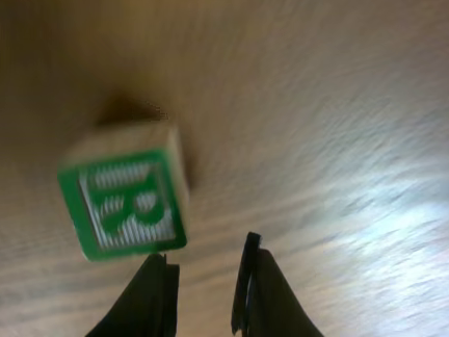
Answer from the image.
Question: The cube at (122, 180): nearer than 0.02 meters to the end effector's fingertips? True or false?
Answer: false

